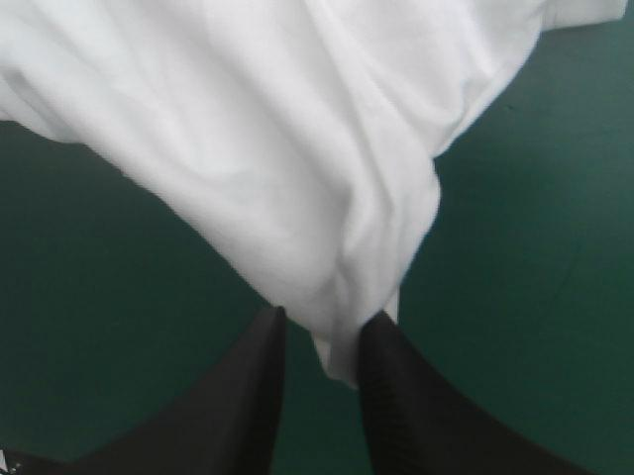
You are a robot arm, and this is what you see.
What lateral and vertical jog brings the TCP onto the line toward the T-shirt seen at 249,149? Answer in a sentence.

Pointing the fingers straight at the T-shirt seen at 249,149 calls for a shift of 2.2 cm left and 3.8 cm up.

